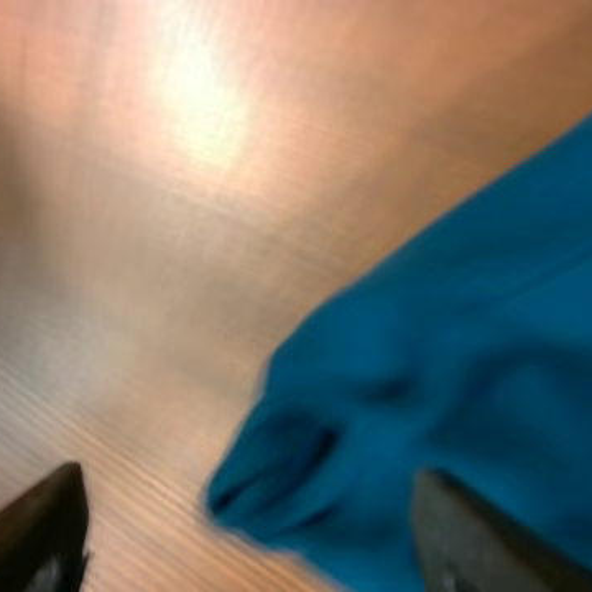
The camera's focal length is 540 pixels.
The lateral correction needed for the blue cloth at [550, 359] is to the right.
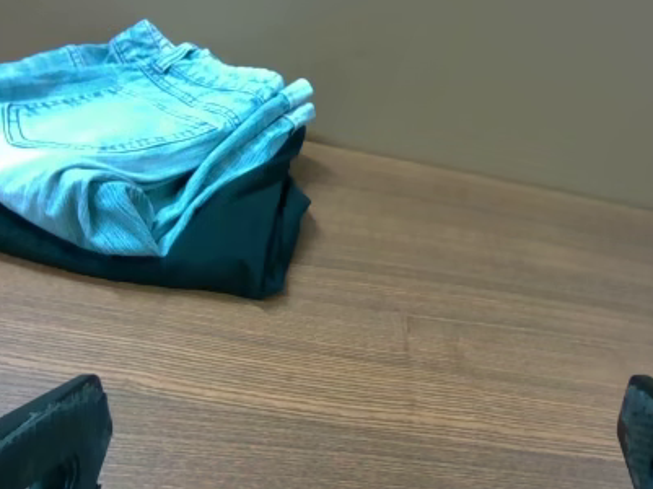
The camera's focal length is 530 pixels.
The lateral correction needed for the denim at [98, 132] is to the left.
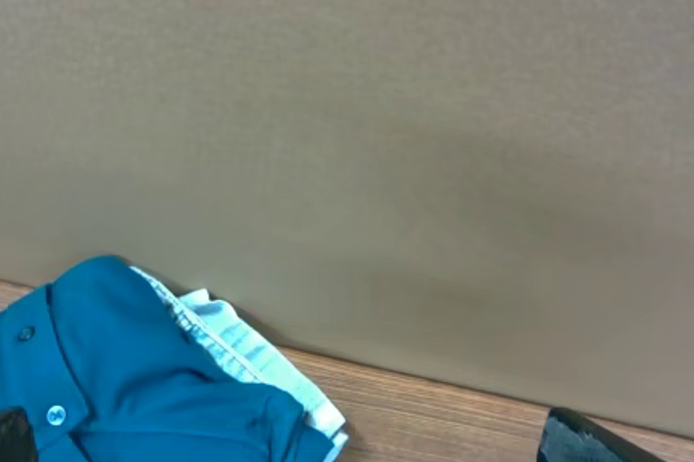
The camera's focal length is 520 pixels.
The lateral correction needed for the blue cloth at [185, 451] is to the left.
